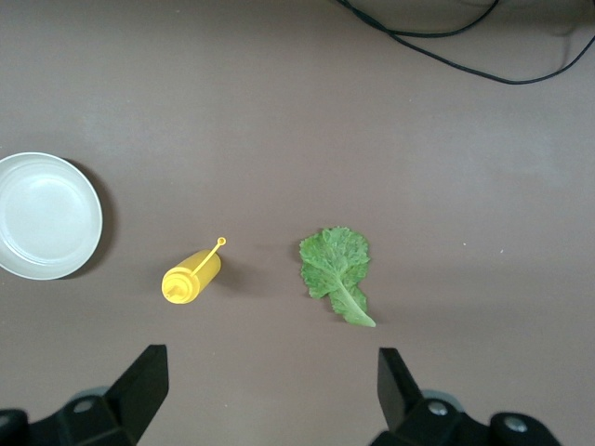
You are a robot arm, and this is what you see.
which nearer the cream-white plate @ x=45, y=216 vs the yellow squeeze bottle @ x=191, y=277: yellow squeeze bottle
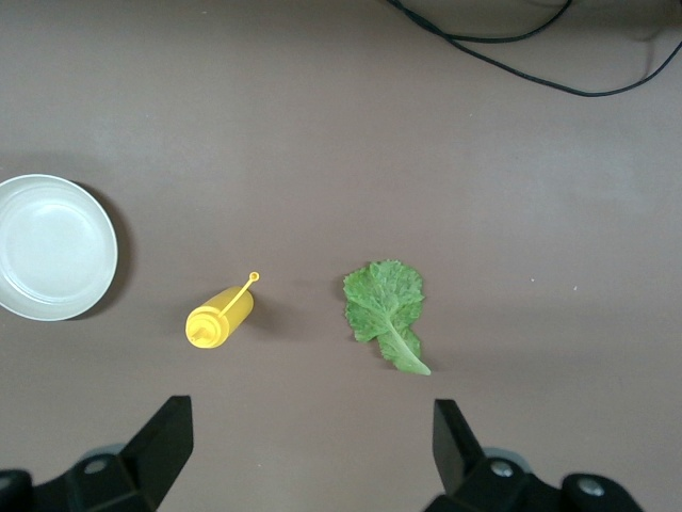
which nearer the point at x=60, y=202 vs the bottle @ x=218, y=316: bottle @ x=218, y=316
